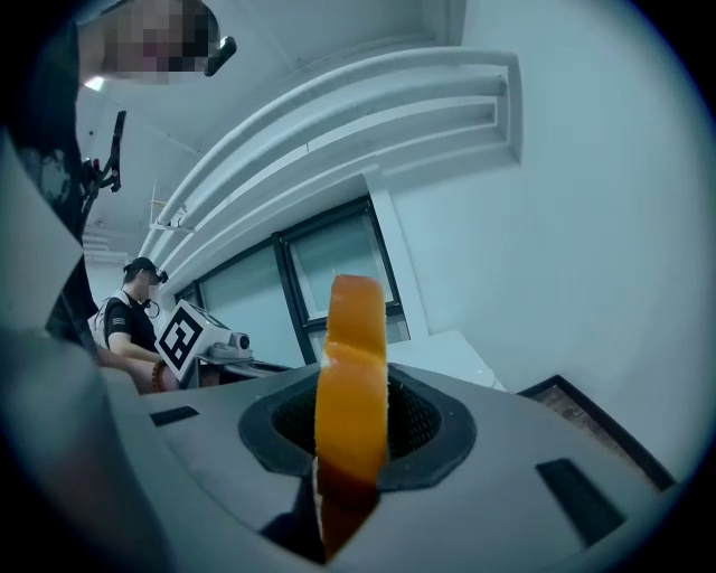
Checking: how far is pixel (261, 326) from pixel (304, 208)?
A: 336 millimeters
B: 2461 millimeters
C: 652 millimeters
D: 1267 millimeters
Answer: D
Next, the distance between pixel (321, 142) and pixel (316, 287).
A: 1062 millimeters
B: 363 millimeters
C: 1818 millimeters
D: 621 millimeters
Answer: A
Guess how far pixel (321, 328) is from the lens.
A: 5978 millimeters
B: 1380 millimeters
C: 2872 millimeters
D: 12441 millimeters
Answer: B
